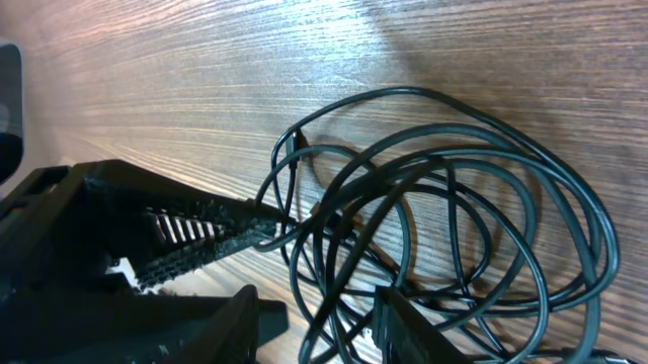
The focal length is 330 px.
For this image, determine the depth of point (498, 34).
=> 12.7 centimeters.
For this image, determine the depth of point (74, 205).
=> 12.0 centimeters.
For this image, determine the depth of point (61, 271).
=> 11.0 centimeters.
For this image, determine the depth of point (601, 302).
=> 13.6 centimeters.
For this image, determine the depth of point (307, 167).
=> 21.6 centimeters.
